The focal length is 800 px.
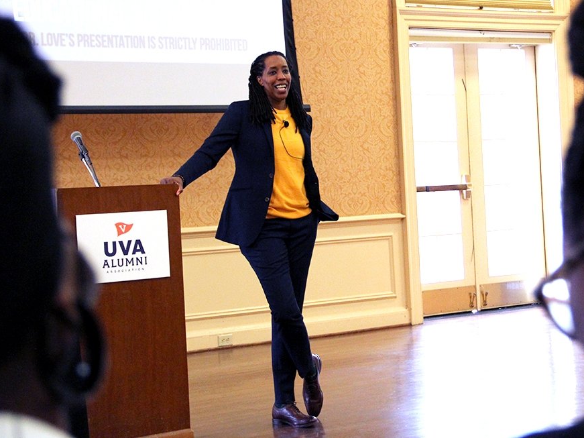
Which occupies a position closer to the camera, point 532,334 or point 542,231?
point 532,334

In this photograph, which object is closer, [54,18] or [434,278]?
[54,18]

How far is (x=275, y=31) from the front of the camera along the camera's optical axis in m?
5.29

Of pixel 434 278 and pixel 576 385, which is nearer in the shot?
pixel 576 385

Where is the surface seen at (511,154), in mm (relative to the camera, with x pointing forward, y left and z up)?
(6499, -1800, 527)

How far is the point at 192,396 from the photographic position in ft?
13.2

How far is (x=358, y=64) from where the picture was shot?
580 cm

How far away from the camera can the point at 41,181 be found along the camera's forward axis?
423 mm

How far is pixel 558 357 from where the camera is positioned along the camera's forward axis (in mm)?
4434

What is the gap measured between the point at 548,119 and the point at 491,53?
0.72m

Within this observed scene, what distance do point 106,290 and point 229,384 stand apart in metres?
1.50

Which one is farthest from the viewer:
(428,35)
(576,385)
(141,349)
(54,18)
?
(428,35)

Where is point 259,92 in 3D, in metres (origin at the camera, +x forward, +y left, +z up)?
(3.31, 0.14, 0.52)

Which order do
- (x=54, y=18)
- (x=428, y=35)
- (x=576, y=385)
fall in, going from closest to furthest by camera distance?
(x=576, y=385)
(x=54, y=18)
(x=428, y=35)

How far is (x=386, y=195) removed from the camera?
5897mm

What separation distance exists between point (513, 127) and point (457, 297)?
1480 mm

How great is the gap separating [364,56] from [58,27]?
2166 mm

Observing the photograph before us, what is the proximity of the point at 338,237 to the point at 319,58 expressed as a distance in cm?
128

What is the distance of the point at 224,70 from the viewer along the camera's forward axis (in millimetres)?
5175

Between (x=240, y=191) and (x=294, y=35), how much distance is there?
2652 mm

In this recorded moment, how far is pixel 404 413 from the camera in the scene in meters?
3.44

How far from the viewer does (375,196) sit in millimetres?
5857

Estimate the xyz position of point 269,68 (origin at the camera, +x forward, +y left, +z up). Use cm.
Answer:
(326, 9, 61)
